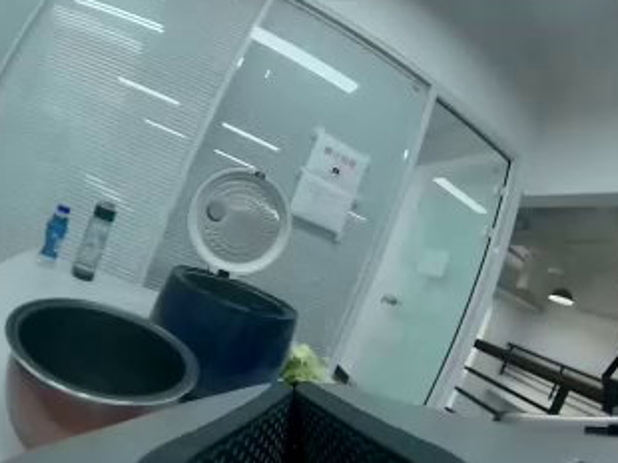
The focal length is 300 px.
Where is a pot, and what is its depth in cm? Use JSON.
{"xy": [238, 330], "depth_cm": 47.1}
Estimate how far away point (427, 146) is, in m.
1.836
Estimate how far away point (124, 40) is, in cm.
121.4
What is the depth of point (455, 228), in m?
2.162
